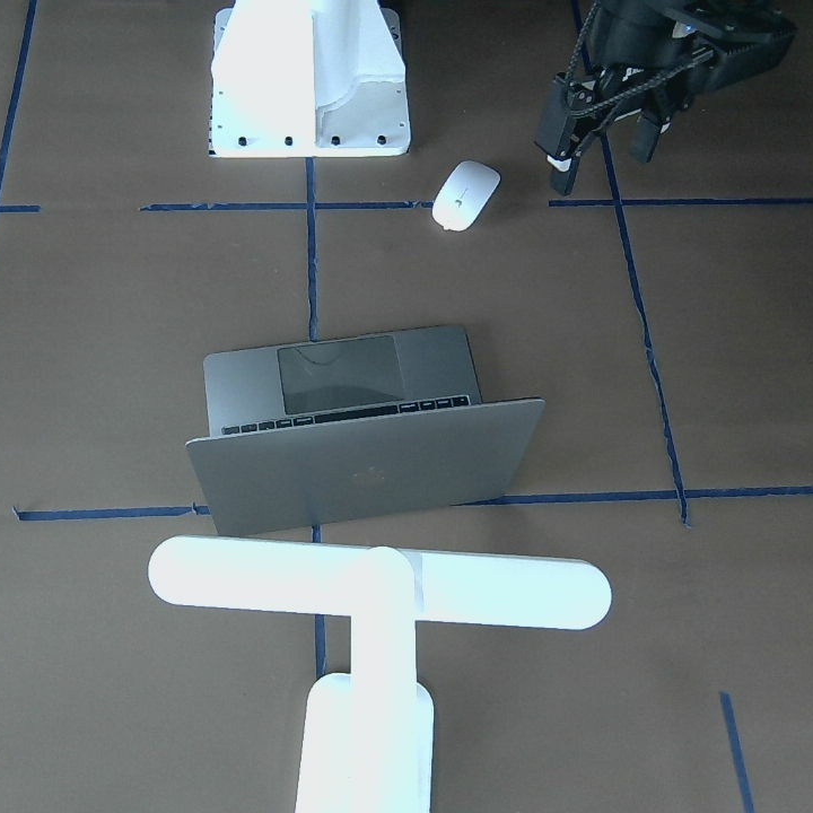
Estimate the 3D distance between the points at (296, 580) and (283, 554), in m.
0.017
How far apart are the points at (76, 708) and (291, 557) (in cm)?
41.5
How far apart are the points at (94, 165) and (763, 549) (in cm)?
92.8
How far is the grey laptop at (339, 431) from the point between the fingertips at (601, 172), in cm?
31.8
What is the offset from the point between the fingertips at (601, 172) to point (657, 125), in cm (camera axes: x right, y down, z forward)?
4.2, -3.4, -1.7
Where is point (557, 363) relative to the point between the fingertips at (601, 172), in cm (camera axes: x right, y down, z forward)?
2.2, 14.9, 25.0
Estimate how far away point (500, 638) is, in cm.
78.9
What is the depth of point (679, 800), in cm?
72.9
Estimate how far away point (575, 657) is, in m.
0.782
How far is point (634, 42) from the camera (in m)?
0.549
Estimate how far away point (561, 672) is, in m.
0.778
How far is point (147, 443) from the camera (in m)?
0.855
